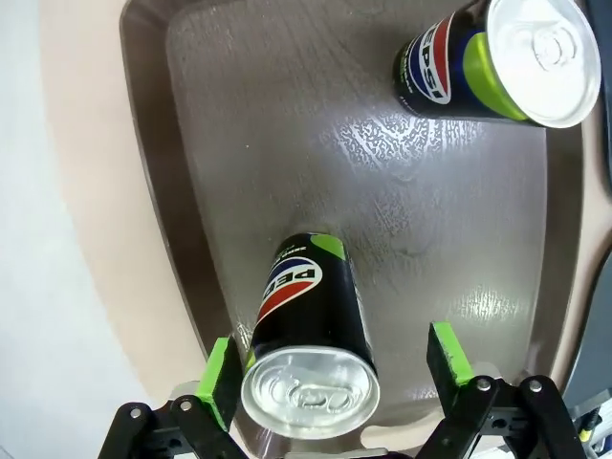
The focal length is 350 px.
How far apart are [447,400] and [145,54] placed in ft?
0.748

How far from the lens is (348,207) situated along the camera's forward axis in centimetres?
21.7

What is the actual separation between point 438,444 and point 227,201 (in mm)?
183

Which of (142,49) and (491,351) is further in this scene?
(491,351)

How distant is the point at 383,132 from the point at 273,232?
0.308ft

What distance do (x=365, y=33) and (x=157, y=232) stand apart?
0.612 ft

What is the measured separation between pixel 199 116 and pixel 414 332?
0.216 m

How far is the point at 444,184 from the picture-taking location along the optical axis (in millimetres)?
212

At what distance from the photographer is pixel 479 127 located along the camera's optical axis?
199 mm

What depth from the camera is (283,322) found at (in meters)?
0.129

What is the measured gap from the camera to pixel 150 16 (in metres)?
0.165

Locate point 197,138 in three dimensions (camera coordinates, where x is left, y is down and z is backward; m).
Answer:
(0.067, -0.059, -0.202)

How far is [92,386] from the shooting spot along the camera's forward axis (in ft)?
0.926

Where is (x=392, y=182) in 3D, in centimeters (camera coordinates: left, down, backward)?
(-5.4, -3.3, -21.1)

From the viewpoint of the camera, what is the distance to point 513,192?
21.4 cm

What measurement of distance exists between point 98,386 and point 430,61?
0.377 m

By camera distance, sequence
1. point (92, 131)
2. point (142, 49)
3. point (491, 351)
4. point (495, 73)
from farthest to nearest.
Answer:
point (491, 351)
point (92, 131)
point (142, 49)
point (495, 73)

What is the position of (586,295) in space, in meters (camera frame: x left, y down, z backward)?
(-0.267, 0.059, -0.248)

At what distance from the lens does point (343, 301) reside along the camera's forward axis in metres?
0.146

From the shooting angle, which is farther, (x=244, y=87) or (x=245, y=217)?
(x=245, y=217)

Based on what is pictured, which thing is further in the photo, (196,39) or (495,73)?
(196,39)

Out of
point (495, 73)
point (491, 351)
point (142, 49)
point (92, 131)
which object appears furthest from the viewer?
point (491, 351)

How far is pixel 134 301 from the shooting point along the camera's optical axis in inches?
9.54
